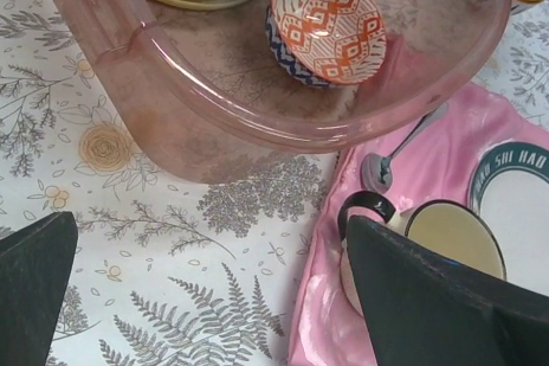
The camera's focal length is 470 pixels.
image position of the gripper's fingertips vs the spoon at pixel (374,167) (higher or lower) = lower
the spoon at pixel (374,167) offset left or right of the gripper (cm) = 14.2 right
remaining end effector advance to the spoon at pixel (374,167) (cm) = 18.2
